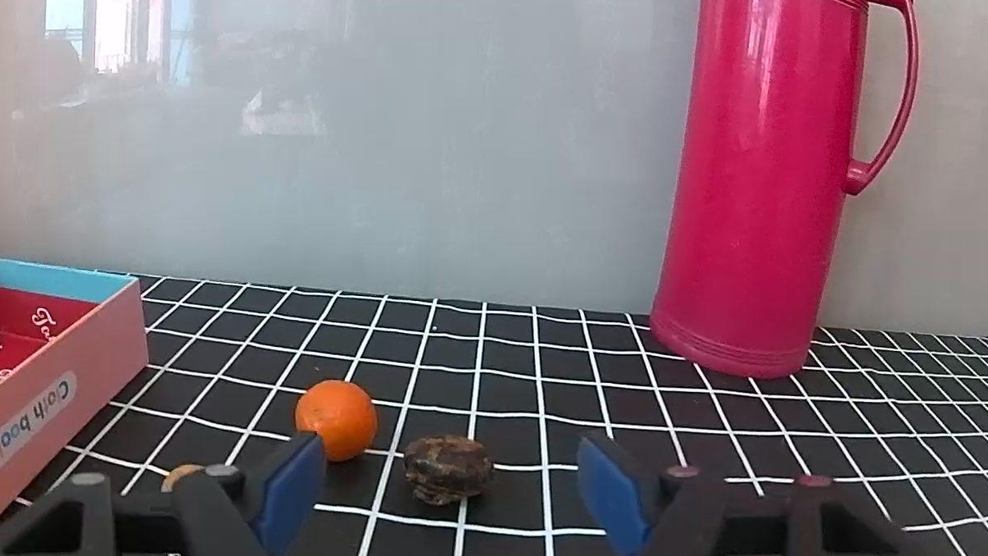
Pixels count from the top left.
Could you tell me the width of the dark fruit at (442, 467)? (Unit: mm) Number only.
39
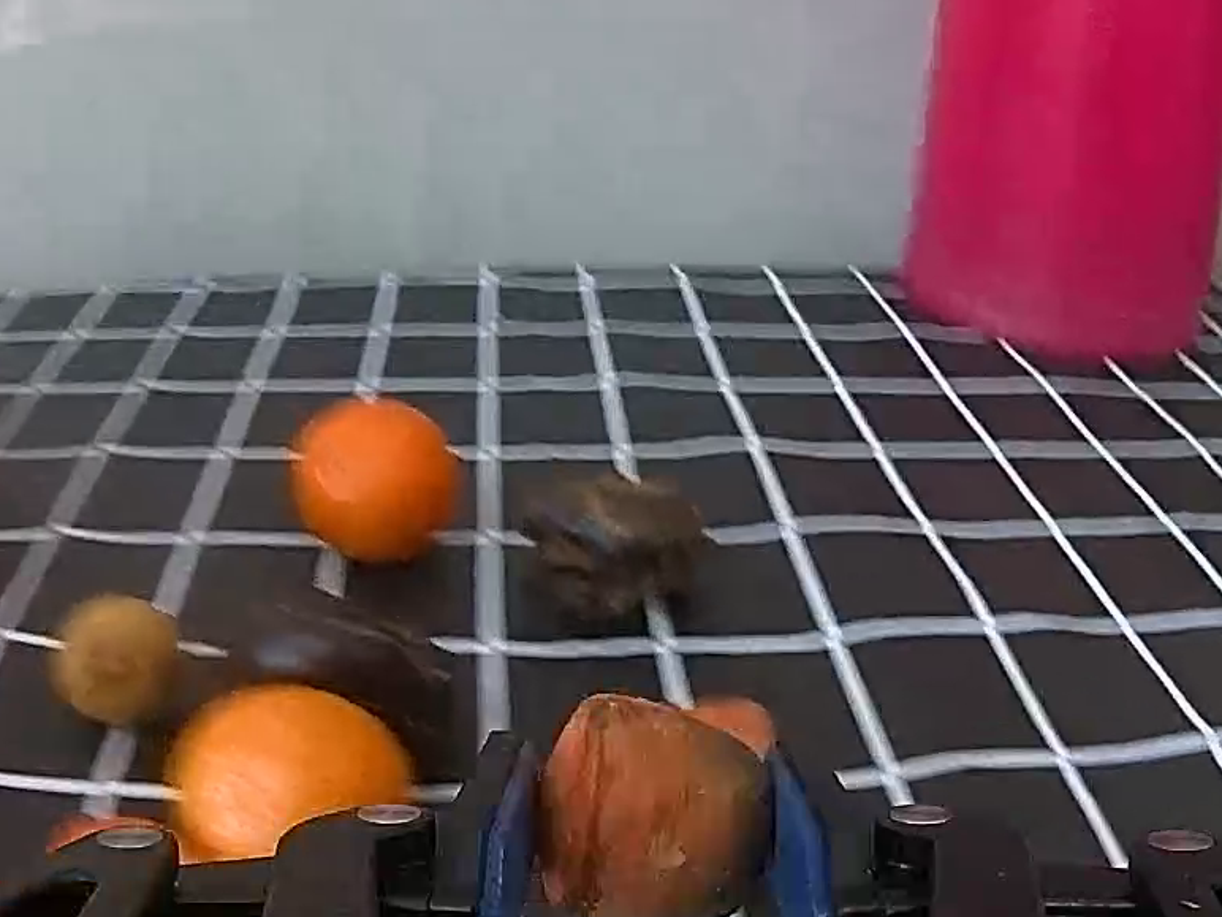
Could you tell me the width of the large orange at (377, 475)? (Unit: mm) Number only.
40
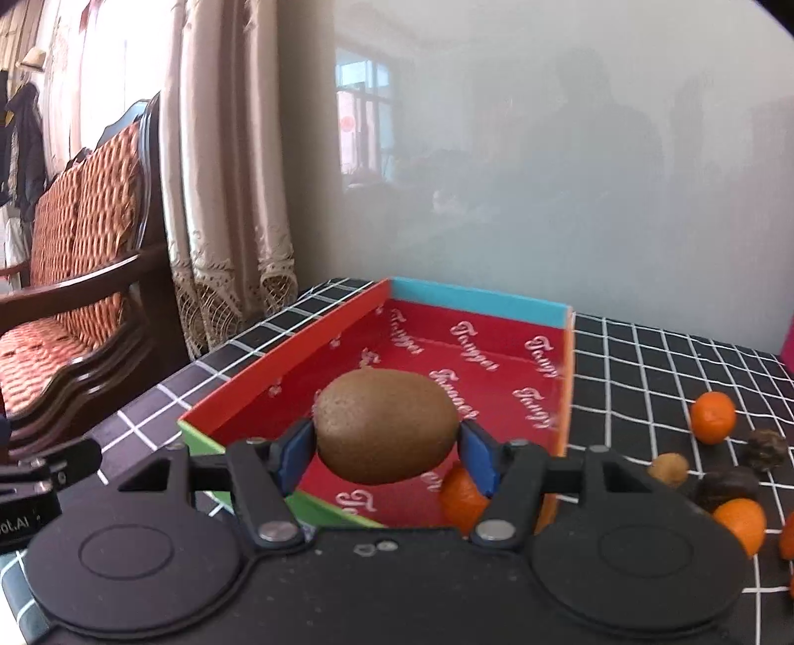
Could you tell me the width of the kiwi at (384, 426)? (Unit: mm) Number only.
46
